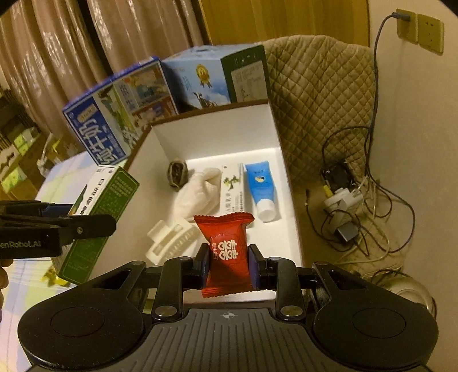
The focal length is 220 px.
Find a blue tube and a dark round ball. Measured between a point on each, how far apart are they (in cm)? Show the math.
Blue tube: pixel (260, 186), depth ≈ 37.1 cm
Dark round ball: pixel (177, 173), depth ≈ 40.5 cm
Difference in the image plane ≈ 15.6 cm
Depth difference = 40.5 − 37.1 = 3.4 cm
Distance = √(difference in the image plane² + depth difference²) = √(15.6² + 3.4²) = 16.0 cm
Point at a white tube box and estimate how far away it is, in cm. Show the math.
Pixel: (233, 189)
Opposite edges: (220, 189), (244, 188)
Size in the image = √((244 − 220)² + (189 − 188)²) = 24 px
Physical size ≈ 4.1 cm
Distance from the camera = focal length × physical size ÷ size in the image = 220 × 4.1 ÷ 24 = 37.6 cm
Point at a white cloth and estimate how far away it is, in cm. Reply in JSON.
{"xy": [197, 195], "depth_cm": 34.2}
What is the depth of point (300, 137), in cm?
64.5
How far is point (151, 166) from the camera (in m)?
0.41
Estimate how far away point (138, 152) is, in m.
0.36
